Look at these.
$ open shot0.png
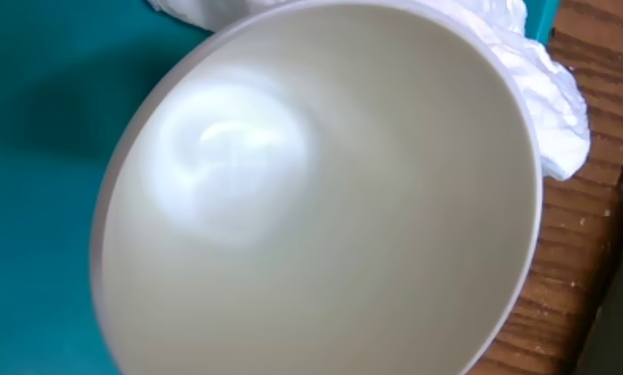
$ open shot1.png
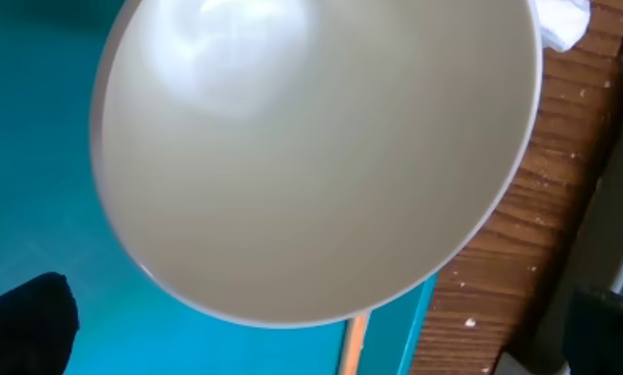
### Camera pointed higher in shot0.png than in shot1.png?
yes

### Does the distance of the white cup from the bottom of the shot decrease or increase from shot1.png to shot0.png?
decrease

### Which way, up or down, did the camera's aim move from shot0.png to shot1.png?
down

